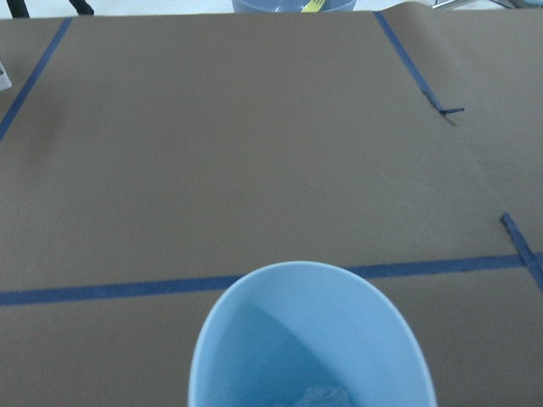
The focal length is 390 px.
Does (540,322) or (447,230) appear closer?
(540,322)

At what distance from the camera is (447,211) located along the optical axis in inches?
11.60

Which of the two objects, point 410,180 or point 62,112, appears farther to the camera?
point 62,112

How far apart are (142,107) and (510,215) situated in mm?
328

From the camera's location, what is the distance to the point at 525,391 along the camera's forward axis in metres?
0.210

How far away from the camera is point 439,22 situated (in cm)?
51.1

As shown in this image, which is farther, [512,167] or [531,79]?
[531,79]

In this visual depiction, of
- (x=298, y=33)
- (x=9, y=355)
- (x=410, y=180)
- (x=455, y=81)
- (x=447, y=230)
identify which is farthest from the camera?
(x=298, y=33)

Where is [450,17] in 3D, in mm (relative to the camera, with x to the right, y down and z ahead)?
(237, -250, 522)

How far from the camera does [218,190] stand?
0.305m

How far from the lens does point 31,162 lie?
0.322 metres

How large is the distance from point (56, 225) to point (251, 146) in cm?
16.2

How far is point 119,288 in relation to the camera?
0.247 metres

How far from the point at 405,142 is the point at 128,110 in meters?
0.256

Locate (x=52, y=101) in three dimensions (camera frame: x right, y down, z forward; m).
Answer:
(-0.211, -0.101, 0.379)

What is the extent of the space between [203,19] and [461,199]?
15.22 inches

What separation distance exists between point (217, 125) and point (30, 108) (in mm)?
180

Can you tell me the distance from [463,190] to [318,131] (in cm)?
13.0

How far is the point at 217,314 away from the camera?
0.138 m

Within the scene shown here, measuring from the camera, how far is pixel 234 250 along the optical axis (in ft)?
0.878

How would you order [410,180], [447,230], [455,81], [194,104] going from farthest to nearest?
1. [455,81]
2. [194,104]
3. [410,180]
4. [447,230]

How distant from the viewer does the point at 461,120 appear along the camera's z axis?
0.370 m

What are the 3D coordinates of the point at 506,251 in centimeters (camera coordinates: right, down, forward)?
(16.2, 3.1, 27.1)
